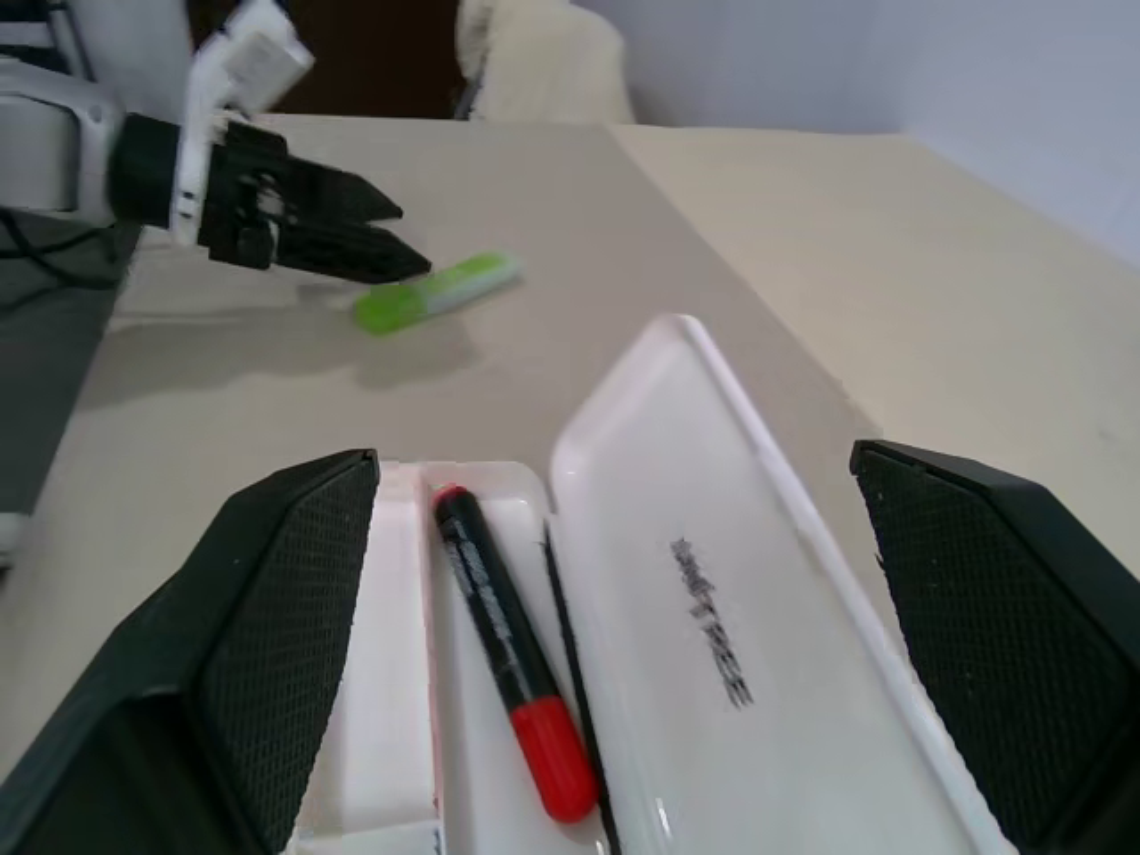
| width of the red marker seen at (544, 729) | 1.7 cm |
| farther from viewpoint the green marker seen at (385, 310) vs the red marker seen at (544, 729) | The green marker |
